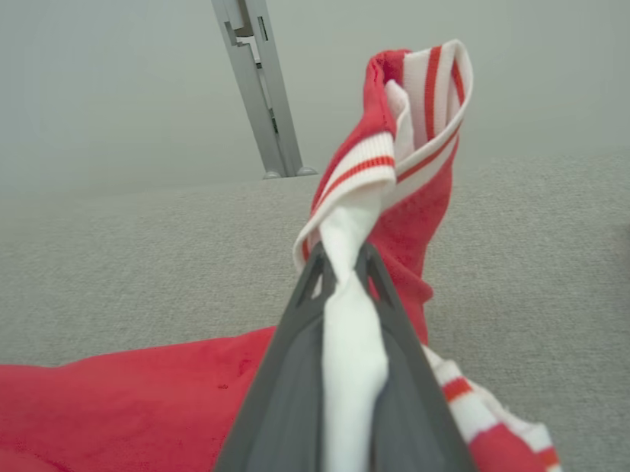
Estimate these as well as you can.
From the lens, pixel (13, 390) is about 20 cm away.
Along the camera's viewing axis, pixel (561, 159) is 35 cm out.
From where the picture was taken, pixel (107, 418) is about 18 cm away.
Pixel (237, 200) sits 38 cm from the camera.
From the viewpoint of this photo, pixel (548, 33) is 53 cm away.
